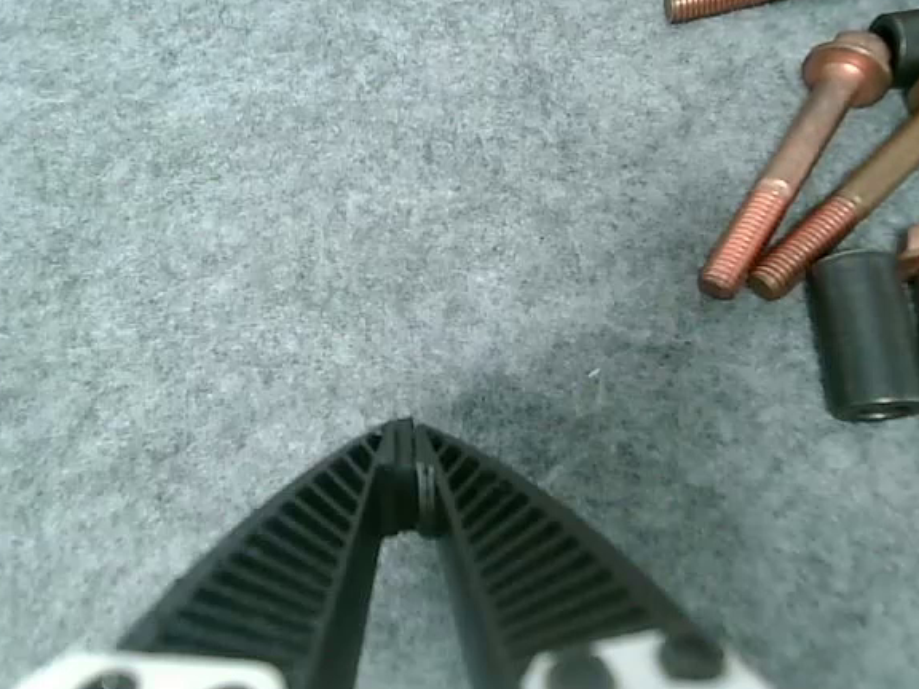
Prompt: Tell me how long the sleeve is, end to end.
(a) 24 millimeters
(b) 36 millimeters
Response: (b) 36 millimeters

